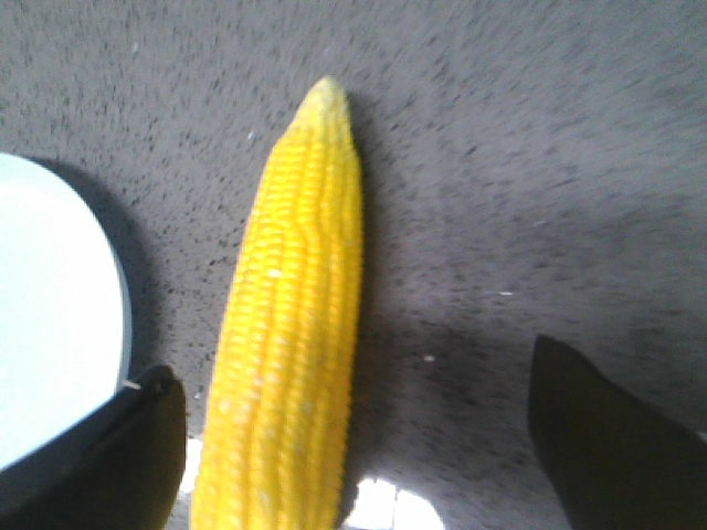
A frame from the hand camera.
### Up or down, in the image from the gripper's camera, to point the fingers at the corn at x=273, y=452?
Down

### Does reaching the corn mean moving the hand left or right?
Left

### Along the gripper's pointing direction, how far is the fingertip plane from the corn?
40 mm

